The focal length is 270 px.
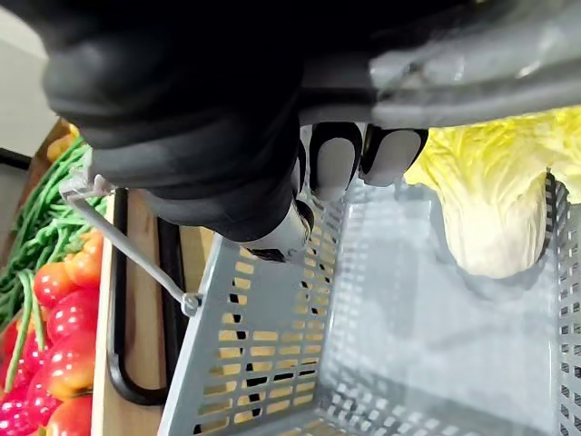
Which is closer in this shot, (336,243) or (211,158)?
(211,158)

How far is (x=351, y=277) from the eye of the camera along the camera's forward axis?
12.89 inches

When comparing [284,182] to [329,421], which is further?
[329,421]

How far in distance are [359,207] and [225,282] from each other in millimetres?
197

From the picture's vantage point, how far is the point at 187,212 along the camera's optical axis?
0.240ft

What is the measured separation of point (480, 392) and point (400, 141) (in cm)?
26.3

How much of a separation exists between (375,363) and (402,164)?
0.26 metres

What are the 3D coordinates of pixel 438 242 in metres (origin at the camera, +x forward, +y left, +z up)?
(0.280, -0.158, -0.014)

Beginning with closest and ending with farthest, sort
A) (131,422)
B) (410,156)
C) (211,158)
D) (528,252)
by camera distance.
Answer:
(211,158), (410,156), (528,252), (131,422)

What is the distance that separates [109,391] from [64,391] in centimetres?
7.3

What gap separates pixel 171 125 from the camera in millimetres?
50

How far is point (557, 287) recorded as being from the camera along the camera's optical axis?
207mm

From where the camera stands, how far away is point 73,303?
1.228 feet

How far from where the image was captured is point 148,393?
295 mm

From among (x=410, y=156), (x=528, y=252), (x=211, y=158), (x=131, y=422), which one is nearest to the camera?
(x=211, y=158)

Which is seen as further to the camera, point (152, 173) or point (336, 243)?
point (336, 243)

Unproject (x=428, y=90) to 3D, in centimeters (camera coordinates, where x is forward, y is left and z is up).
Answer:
(6.2, -3.3, 3.1)

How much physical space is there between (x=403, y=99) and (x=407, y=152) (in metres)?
0.03

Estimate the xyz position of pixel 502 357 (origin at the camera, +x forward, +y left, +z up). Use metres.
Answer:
(0.233, -0.188, -0.111)

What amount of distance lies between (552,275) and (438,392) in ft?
0.46

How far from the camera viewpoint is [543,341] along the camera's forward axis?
0.22m

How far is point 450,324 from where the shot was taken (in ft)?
0.86

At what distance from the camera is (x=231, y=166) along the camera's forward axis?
0.06m
